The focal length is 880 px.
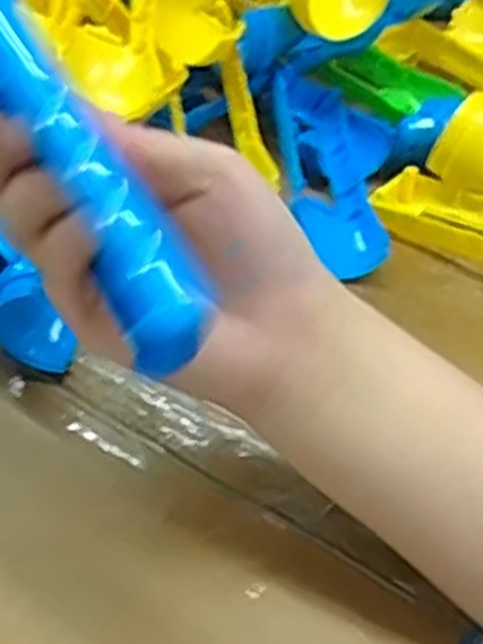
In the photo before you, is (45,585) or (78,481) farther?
(78,481)

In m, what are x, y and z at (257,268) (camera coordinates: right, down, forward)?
(0.005, -0.016, 0.286)

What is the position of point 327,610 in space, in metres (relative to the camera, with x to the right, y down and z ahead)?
(0.033, 0.108, 0.322)

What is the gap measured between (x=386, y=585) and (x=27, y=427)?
6.50 inches

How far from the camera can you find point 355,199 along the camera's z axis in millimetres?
468

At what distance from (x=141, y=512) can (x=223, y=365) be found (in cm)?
9.5

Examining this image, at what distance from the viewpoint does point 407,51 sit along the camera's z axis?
2.049ft

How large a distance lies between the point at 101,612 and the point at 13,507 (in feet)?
0.20

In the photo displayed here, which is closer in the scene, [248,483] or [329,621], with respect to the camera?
[329,621]

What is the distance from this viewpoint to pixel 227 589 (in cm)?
32.6

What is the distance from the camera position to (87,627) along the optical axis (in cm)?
31.6

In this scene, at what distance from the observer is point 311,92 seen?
540 millimetres

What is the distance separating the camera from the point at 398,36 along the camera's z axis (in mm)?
630

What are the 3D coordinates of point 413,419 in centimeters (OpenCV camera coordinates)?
(5.5, 3.2, 28.8)

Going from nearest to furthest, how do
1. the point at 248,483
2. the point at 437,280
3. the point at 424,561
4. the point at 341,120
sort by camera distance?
the point at 424,561, the point at 248,483, the point at 437,280, the point at 341,120

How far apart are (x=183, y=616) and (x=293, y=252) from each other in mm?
140

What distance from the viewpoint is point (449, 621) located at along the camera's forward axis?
0.32 m

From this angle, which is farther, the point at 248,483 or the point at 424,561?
the point at 248,483

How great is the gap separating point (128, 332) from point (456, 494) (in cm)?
11.9

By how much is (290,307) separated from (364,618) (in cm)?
12.3

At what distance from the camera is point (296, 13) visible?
49.6 centimetres

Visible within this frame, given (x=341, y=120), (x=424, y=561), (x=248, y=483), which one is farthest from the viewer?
(x=341, y=120)

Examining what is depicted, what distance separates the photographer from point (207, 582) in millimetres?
328
